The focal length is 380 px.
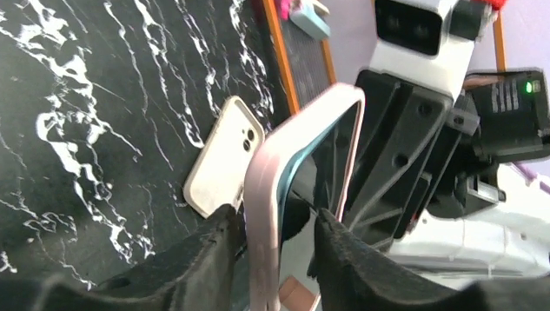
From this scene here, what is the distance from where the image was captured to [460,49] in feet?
0.720

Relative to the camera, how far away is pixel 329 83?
694 mm

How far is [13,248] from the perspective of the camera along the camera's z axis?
0.248m

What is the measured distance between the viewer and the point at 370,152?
0.731ft

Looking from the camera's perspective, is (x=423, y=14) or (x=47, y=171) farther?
(x=47, y=171)

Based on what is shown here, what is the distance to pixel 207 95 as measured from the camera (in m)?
0.430

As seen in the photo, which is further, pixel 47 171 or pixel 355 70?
pixel 355 70

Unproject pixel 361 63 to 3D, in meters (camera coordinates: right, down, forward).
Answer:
(0.158, -0.168, 0.694)

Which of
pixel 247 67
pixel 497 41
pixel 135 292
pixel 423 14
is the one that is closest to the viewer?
pixel 135 292

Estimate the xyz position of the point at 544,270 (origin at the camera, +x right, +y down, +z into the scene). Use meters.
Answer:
(0.323, 0.138, 0.436)

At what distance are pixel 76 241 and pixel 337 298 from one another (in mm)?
258

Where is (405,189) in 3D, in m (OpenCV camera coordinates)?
(0.082, 0.022, 0.234)

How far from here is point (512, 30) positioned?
23.48 inches

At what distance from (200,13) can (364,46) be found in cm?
35.1

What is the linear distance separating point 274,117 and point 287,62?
0.084 meters

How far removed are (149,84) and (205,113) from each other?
0.260 feet

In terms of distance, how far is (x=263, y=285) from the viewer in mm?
128

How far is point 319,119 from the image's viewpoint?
0.129 metres

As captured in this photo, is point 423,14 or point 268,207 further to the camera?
point 423,14

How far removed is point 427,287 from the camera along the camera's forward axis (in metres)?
0.070

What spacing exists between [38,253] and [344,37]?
0.591 meters

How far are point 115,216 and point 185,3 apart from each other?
24.0 centimetres

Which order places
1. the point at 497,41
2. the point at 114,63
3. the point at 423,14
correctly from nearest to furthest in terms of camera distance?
the point at 423,14
the point at 114,63
the point at 497,41
